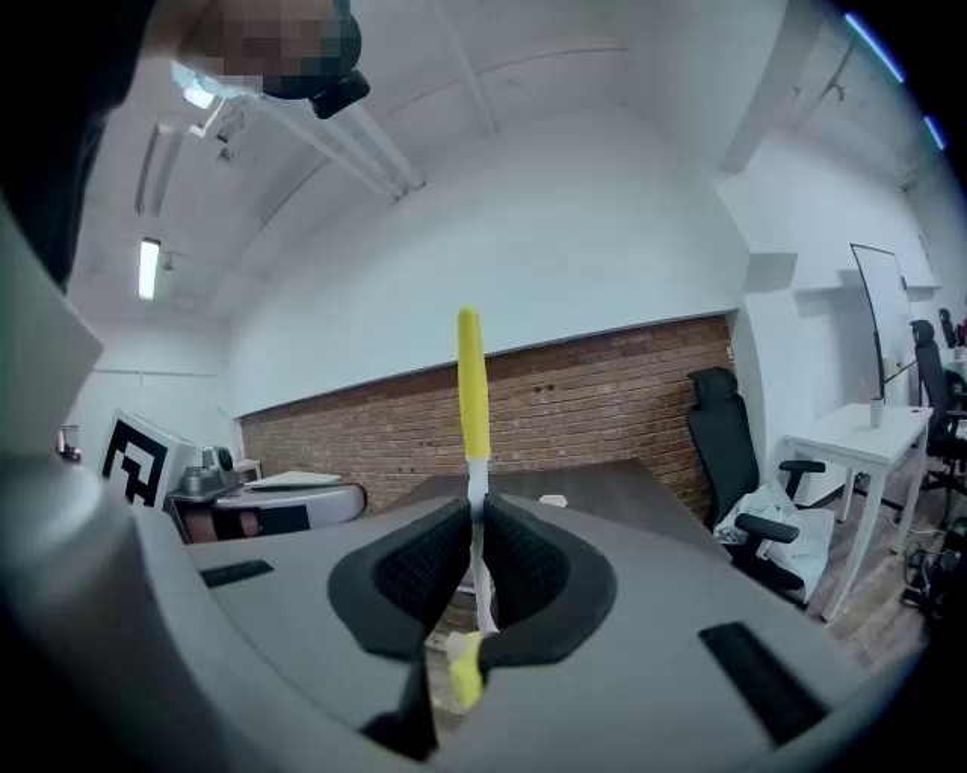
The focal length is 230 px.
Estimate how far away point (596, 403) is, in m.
1.107
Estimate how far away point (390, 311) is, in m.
1.335
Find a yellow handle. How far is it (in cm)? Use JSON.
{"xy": [472, 375], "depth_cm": 11.9}
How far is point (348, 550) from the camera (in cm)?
5.2
